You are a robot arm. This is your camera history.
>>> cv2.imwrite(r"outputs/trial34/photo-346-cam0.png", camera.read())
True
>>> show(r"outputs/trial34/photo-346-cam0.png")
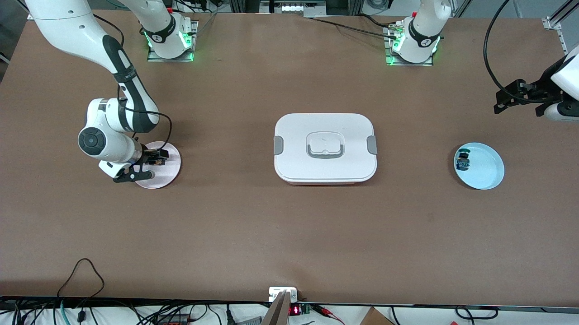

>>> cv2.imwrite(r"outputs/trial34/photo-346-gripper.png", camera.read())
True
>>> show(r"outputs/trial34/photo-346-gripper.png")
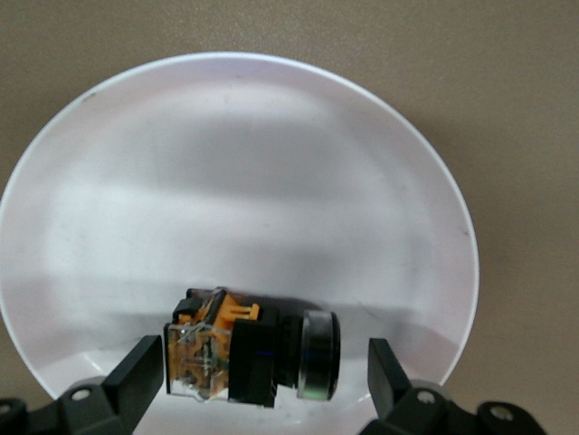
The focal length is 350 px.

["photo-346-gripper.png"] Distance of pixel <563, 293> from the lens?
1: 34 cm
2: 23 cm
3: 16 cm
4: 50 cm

3

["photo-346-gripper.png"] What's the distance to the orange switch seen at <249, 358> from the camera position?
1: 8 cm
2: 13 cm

2

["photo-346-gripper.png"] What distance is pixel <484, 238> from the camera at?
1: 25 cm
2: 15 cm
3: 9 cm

2

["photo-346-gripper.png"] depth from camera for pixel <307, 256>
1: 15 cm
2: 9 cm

1

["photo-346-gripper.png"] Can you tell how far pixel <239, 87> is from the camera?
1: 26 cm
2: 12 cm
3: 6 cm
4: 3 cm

2

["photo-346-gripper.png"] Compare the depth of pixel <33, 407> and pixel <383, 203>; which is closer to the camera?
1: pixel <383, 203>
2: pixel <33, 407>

1

